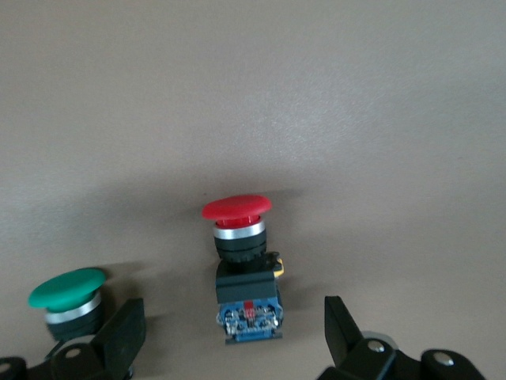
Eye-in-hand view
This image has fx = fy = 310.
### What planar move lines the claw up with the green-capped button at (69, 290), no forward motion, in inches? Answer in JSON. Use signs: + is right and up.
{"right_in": -3.7, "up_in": 0.1}

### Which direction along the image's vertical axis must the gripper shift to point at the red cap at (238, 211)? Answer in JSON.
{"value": "up"}

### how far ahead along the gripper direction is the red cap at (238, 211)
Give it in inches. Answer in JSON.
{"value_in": 0.3}

